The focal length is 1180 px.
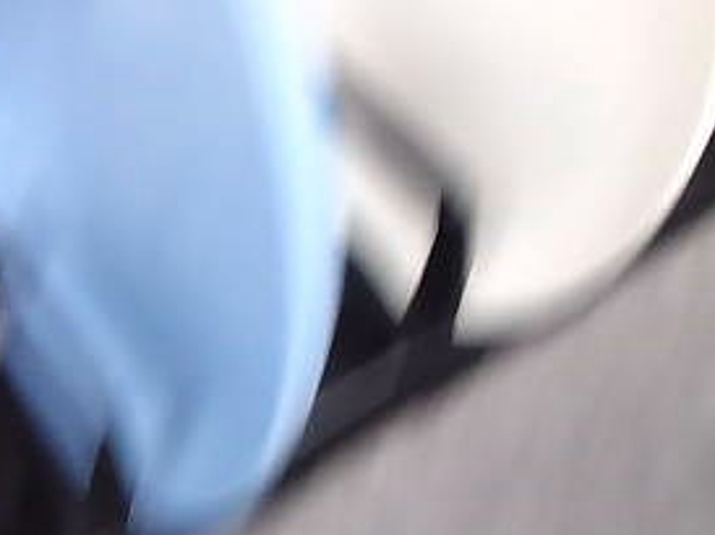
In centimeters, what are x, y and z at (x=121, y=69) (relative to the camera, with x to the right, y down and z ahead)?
(-7.0, -5.9, 36.7)

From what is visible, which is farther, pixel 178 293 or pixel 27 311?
pixel 27 311

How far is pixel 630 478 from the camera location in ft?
1.25

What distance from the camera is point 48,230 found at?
419 mm

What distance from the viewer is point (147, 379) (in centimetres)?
37.9

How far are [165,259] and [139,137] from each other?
0.123 feet

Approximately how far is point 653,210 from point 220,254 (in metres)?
0.13

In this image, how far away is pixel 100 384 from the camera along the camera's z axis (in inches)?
14.98

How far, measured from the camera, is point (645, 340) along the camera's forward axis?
1.389 ft

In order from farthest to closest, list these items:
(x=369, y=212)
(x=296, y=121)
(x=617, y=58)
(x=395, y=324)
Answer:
(x=369, y=212)
(x=395, y=324)
(x=617, y=58)
(x=296, y=121)

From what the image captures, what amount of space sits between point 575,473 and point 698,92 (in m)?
0.13

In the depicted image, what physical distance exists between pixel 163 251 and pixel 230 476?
0.09 m

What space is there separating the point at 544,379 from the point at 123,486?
0.510 feet

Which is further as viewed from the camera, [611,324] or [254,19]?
[611,324]

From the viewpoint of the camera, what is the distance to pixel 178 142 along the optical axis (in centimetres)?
34.5

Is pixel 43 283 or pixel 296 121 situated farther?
pixel 43 283

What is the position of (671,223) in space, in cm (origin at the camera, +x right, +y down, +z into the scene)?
(11.8, -1.7, 44.1)

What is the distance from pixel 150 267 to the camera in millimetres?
376

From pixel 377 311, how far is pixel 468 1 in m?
0.11

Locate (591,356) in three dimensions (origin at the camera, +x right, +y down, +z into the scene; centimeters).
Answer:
(8.4, 3.2, 42.1)

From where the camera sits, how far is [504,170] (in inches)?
15.83

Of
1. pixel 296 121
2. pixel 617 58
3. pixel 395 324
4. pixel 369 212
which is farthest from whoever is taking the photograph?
pixel 369 212

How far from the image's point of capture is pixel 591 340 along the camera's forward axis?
426 mm
